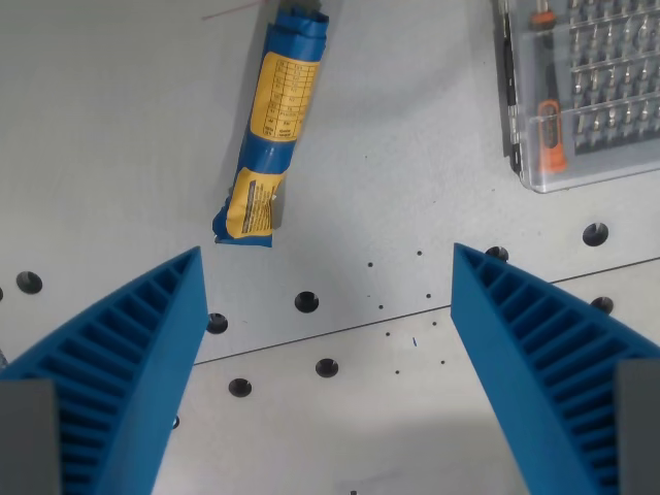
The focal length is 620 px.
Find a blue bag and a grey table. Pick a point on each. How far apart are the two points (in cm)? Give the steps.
Blue bag: at (272, 124), depth ≈ 37.0 cm
Grey table: at (103, 133), depth ≈ 40.5 cm
Offset across the image ≈ 11.2 cm
Depth offset = 40.5 - 37.0 = 3.5 cm
Total distance = √(offset across the image² + depth offset²) = √(11.2² + 3.5²) = 11.7 cm
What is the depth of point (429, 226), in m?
0.44
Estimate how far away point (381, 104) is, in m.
0.40
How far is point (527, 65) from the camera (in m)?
0.38
